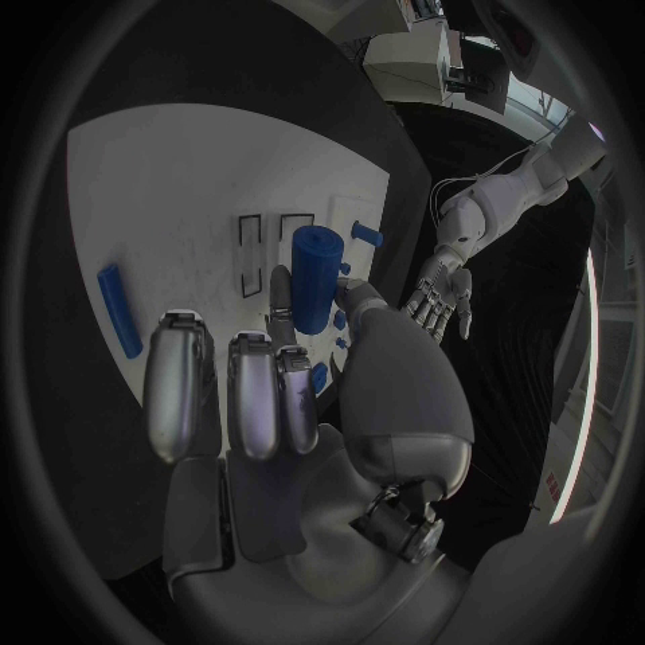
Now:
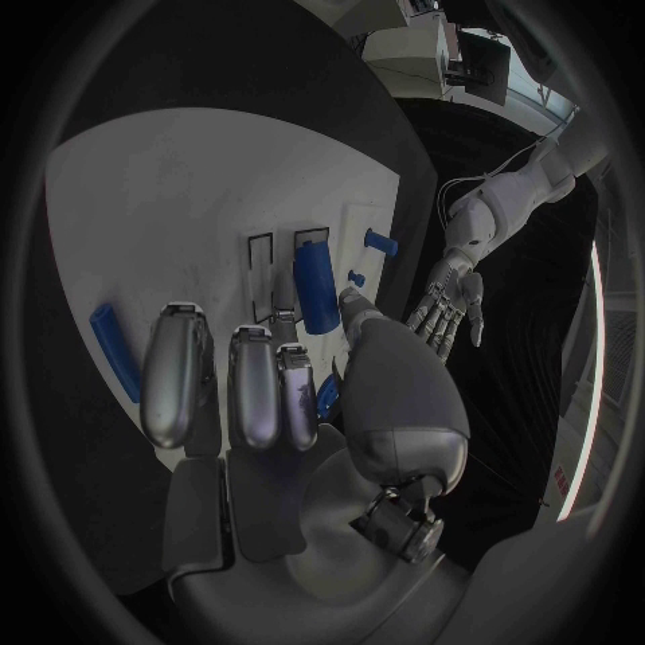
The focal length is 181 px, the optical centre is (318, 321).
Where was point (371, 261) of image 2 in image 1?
[360, 253]
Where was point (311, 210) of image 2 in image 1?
[298, 198]
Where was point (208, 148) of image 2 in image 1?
[208, 139]
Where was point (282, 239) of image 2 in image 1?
[271, 222]
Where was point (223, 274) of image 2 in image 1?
[216, 250]
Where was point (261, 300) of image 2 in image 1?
[250, 276]
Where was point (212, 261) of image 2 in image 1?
[208, 237]
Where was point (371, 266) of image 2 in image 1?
[360, 258]
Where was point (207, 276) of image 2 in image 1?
[202, 249]
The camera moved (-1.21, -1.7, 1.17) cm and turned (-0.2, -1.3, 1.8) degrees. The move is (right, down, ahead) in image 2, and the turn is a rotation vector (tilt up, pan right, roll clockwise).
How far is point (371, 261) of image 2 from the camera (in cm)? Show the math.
Same point in image 1: (360, 253)
Lens distortion: too large to triangulate
Depth by eye ≈ 27.0 cm
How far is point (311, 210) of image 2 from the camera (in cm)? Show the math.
Same point in image 1: (298, 198)
Lens distortion: too large to triangulate
Depth by eye ≈ 14.9 cm
